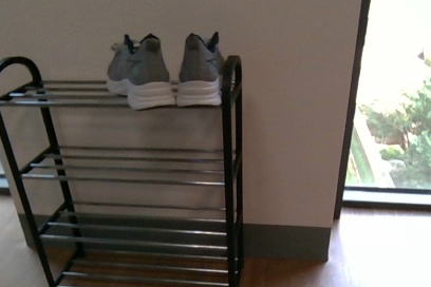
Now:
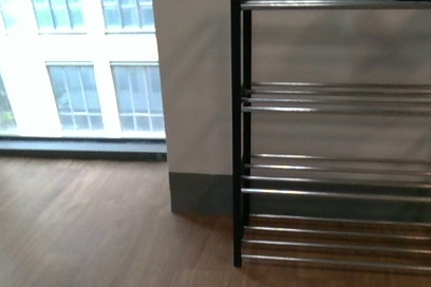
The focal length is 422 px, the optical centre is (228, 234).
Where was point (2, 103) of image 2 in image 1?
out of view
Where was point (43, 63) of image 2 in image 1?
hidden
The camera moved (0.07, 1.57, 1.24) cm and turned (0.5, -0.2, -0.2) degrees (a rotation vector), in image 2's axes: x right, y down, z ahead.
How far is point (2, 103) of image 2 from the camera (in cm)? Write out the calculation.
Same point in image 1: out of view, so can't triangulate
Depth by eye: about 161.4 cm
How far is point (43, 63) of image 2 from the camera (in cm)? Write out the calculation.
Same point in image 1: hidden, so can't triangulate
Depth by eye: about 151.9 cm
